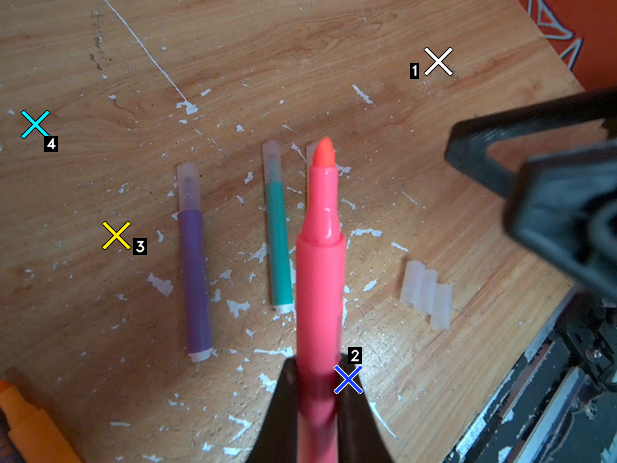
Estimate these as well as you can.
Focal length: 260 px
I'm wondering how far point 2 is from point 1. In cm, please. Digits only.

37.5

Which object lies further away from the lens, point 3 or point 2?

point 3

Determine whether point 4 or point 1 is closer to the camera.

point 4

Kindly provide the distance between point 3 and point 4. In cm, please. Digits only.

9.9

